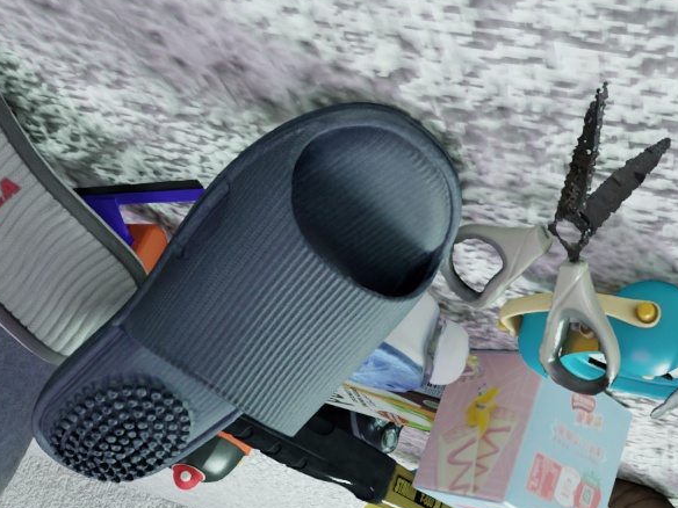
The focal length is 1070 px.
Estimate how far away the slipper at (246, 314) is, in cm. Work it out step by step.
Edges: (415, 119), (105, 480)
Actual size across the view ≈ 20.8 cm
Size in the image = √((415 - 105)² + (480 - 119)²) = 476 px
Distance = focal length × actual size / size in the image = 1070 × 20.8 / 476 = 46.8 cm
